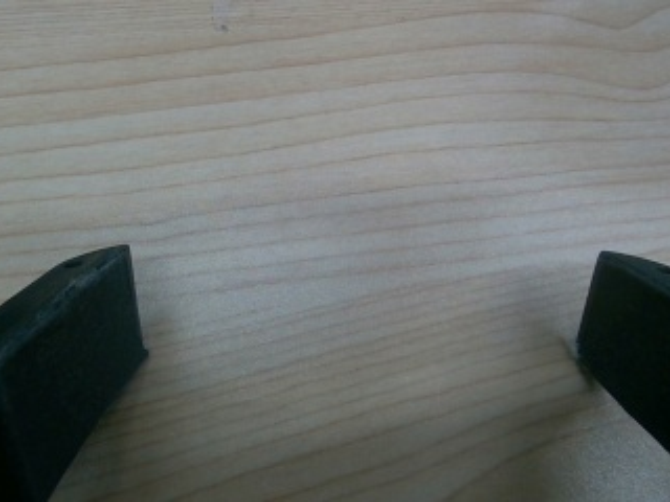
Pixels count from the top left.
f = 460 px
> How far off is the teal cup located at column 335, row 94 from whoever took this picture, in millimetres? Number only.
No teal cup in view
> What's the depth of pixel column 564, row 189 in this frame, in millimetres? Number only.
116
